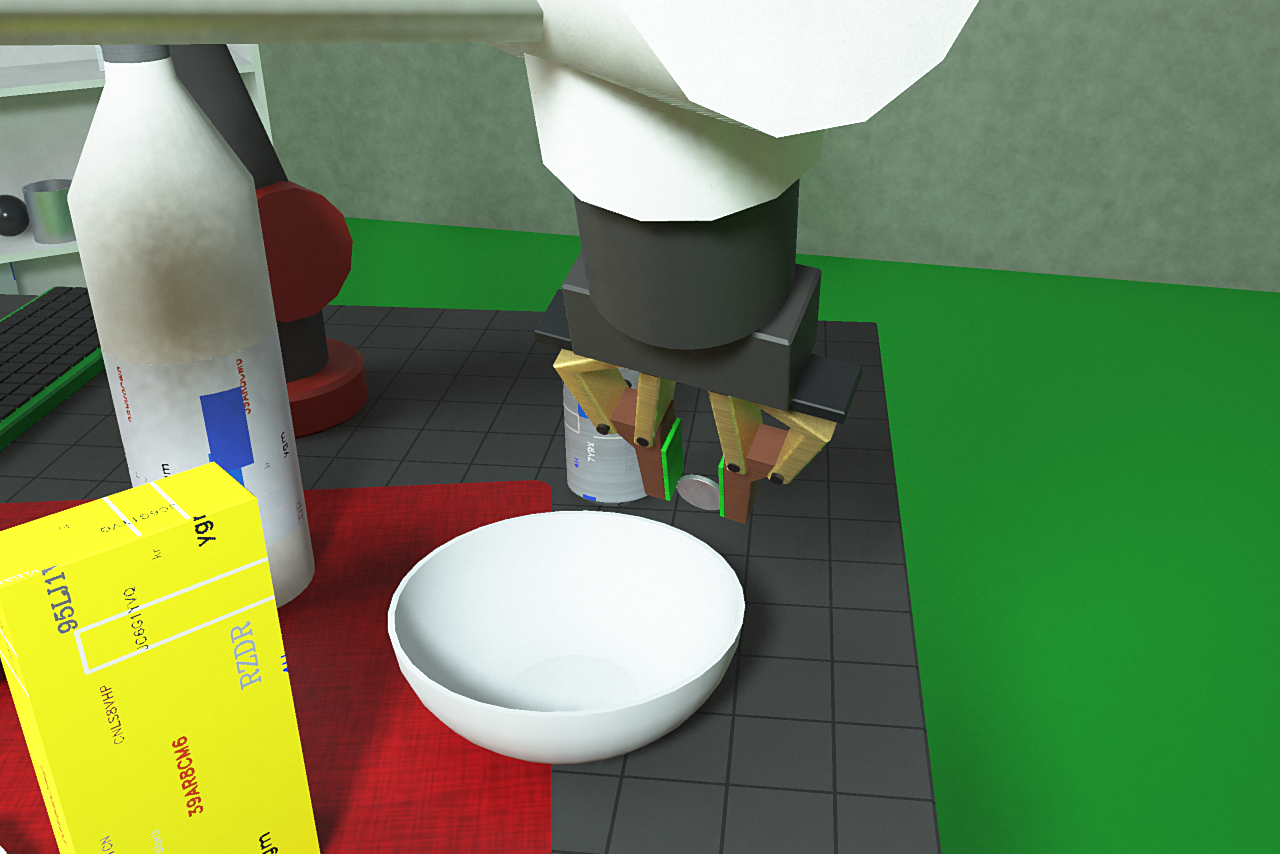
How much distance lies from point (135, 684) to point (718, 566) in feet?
0.929

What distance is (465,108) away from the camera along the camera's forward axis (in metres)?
4.227

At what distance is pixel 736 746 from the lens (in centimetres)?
58.1

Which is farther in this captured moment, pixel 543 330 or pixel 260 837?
pixel 260 837

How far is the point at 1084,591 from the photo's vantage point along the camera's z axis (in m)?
2.305

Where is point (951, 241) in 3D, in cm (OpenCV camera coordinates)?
(99.9, -59.5, 393.0)

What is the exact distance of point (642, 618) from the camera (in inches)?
25.42

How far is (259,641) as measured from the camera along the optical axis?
1.512 ft

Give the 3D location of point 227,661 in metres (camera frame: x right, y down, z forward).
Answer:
(-0.153, 0.087, 0.455)

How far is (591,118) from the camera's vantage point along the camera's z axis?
0.272m

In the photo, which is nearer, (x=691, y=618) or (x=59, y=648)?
(x=59, y=648)

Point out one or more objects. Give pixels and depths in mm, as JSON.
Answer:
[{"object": "bottle", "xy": [186, 299], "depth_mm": 595}]

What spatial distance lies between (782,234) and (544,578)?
1.224 ft

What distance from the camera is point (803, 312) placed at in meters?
0.348

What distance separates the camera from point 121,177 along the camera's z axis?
0.573 meters

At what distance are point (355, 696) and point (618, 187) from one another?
0.407m

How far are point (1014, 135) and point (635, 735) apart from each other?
11.658 feet

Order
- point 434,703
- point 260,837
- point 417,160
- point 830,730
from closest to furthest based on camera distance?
point 260,837, point 434,703, point 830,730, point 417,160
